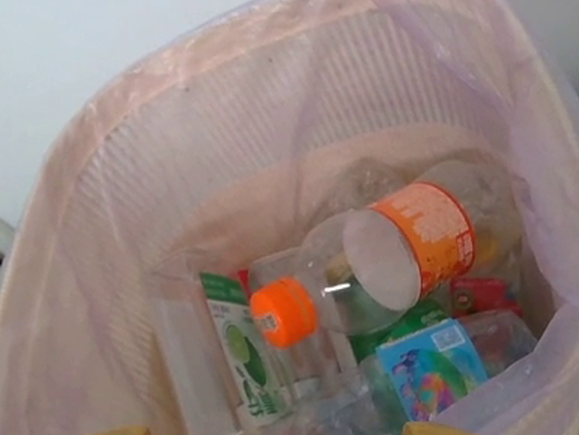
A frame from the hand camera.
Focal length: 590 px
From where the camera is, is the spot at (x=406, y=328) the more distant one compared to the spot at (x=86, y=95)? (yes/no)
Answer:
no
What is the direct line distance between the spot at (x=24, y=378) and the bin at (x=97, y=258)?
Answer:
approximately 9.0 centimeters
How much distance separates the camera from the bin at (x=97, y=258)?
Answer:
approximately 33.0 centimeters
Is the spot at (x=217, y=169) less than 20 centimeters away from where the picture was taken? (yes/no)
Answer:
no
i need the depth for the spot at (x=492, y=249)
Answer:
approximately 34.1 centimeters
